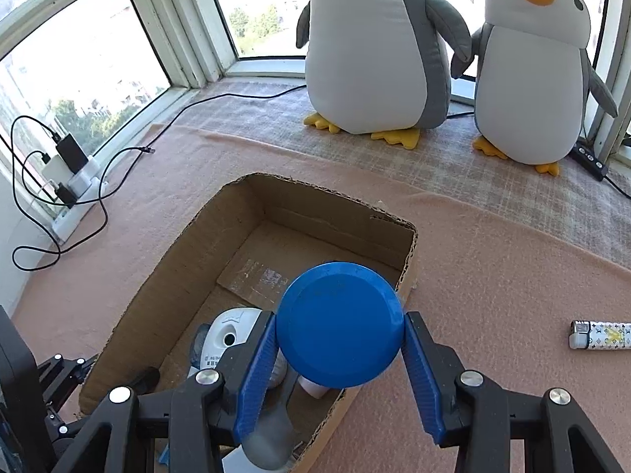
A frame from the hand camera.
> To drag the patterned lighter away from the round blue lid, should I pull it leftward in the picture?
no
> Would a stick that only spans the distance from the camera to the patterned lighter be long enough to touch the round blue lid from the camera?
yes
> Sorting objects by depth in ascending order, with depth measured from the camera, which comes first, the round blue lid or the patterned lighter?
the round blue lid
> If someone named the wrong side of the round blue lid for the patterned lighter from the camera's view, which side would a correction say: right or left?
right
